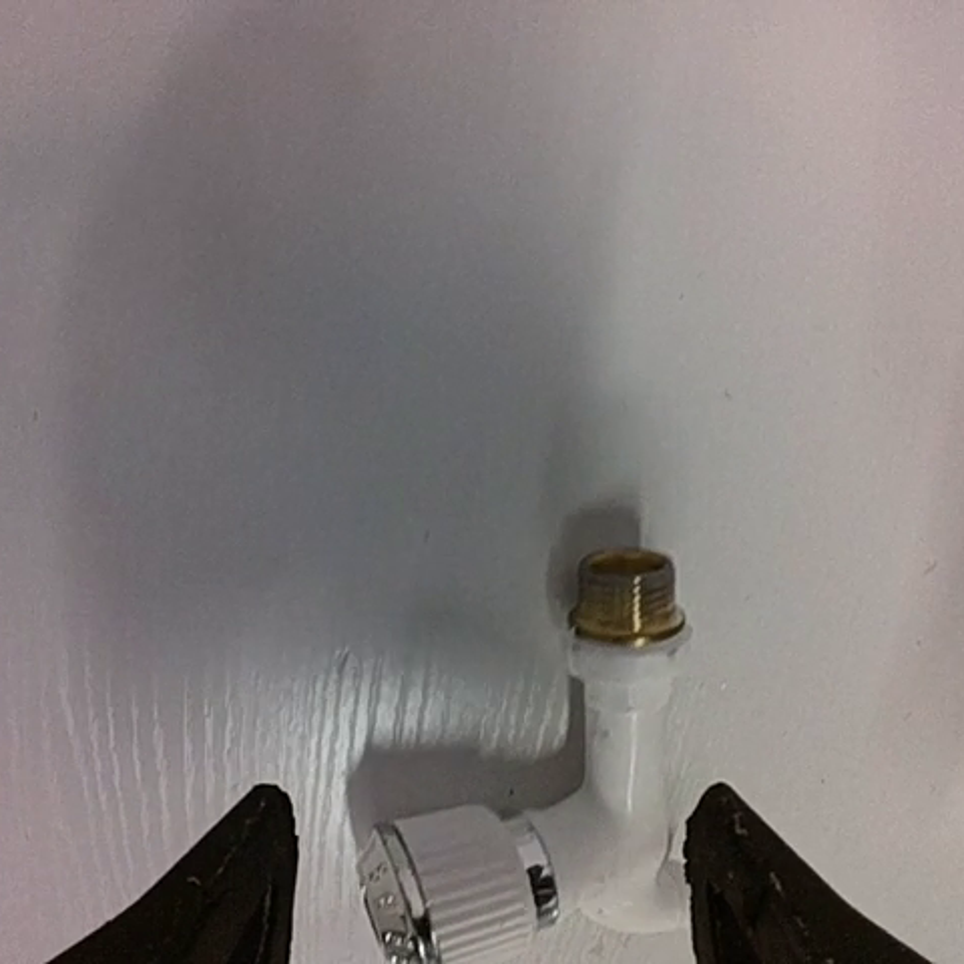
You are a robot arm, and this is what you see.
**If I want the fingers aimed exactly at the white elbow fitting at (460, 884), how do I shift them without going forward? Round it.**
The offset is 1 cm to the left and 4 cm down.

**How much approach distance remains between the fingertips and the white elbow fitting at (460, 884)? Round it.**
The white elbow fitting at (460, 884): 1 cm.

